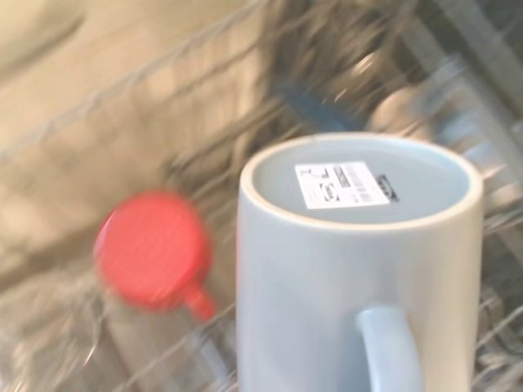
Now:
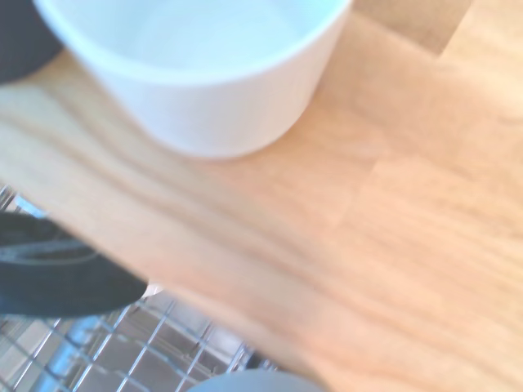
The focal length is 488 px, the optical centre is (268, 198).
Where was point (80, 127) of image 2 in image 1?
out of view
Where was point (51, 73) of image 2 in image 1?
out of view
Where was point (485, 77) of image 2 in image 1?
out of view
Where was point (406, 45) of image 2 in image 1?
out of view
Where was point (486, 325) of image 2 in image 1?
out of view
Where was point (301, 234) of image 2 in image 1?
out of view
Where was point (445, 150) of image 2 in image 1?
out of view
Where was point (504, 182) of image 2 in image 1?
out of view
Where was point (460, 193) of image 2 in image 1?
out of view
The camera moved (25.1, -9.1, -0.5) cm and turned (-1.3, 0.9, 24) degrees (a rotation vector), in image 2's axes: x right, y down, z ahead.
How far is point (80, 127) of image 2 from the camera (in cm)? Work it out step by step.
Same point in image 1: out of view, so can't triangulate
Estimated depth ≈ 21.8 cm
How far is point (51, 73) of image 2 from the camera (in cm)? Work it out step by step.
Same point in image 1: out of view, so can't triangulate
Estimated depth ≈ 22.4 cm
